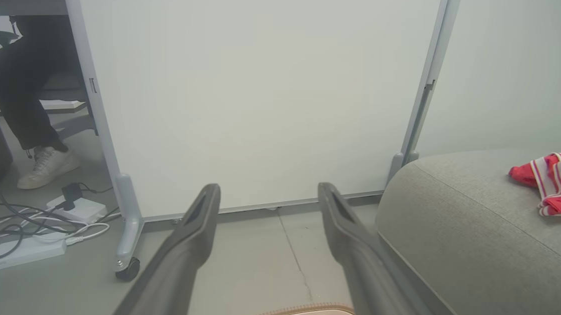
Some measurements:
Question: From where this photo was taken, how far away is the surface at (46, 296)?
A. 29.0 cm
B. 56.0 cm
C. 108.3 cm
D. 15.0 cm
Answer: B

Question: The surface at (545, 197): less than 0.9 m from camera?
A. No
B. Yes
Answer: B

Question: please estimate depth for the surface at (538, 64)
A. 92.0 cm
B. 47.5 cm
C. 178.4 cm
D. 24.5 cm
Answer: A

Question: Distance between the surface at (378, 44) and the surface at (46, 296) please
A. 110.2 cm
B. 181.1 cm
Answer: A

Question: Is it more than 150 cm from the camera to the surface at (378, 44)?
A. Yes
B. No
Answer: B

